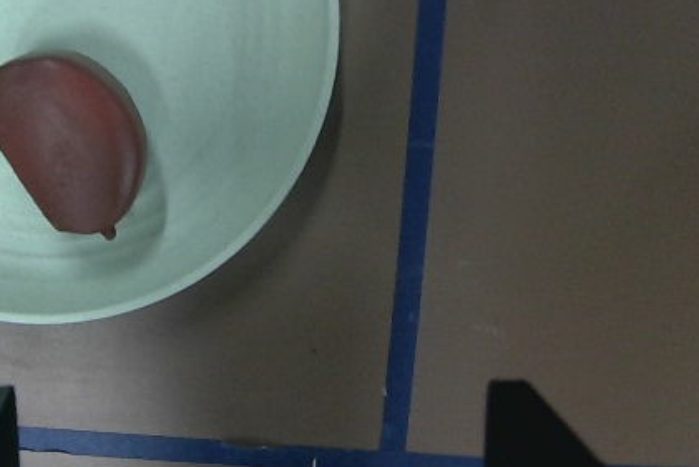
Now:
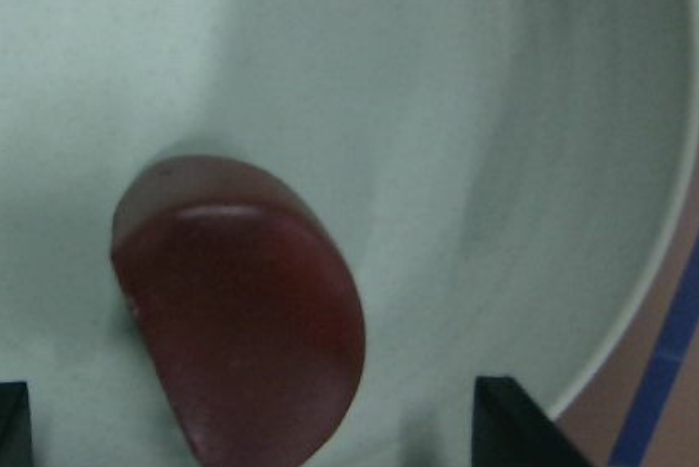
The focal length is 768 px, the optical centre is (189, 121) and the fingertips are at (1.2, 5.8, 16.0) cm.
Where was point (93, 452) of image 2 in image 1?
[19, 257]
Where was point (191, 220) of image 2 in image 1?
[7, 74]
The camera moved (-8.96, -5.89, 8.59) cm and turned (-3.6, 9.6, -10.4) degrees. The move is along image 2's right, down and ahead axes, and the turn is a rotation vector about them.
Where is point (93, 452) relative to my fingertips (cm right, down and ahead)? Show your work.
Match in image 1: (19, 257)
Lens distortion: small
With the camera's turn undone = (19, 257) rotated by (3.6, -9.6, 10.4) degrees = (-139, 168)
Shift in y = 168 - 452 = -284 px
Pixels from centre = 168 - 121 = 47 px
Depth = (focal length * move down - pixels from centre * move ahead) / shift = (768 * (-5.89) - 47 * 8.59) / (-284) = (-4523.52 - 403.73) / (-284) = -4927.25 / (-284) = 17.3 cm
Right of the camera = (x - centre x) * depth / focal length = (93 - 189) * 17.3 / 768 = -2.2 cm
Down from the camera = (y - centre y) * depth / focal length = (452 - 121) * 17.3 / 768 = 7.5 cm
From the fingertips = (right, down, depth) - fingertips = (-2.2, 7.5, 17.3) - (1.2, 5.8, 16.0) = (-3.4, 1.7, 1.3) cm
Between the fingers? maybe
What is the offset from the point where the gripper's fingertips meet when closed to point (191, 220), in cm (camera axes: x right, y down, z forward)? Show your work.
Match in image 1: (7, 74)
Lens distortion: small
With the camera's turn undone = (7, 74) rotated by (3.6, -9.6, 10.4) degrees = (-120, -25)
Shift in x = -120 - 191 = -311 px
Pixels from centre = -120 - 189 = -309 px
Depth = (focal length * move right - pixels from centre * move ahead) / shift = (768 * (-8.96) - (-309) * 8.59) / (-311) = (-6881.28 - (-2654.31)) / (-311) = -4226.97 / (-311) = 13.6 cm
Right of the camera = (x - centre x) * depth / focal length = (191 - 189) * 13.6 / 768 = 0.0 cm
Down from the camera = (y - centre y) * depth / focal length = (220 - 121) * 13.6 / 768 = 1.8 cm
From the fingertips = (right, down, depth) - fingertips = (0.0, 1.8, 13.6) - (1.2, 5.8, 16.0) = (-1.2, -4.0, -2.4) cm
Between the fingers? no
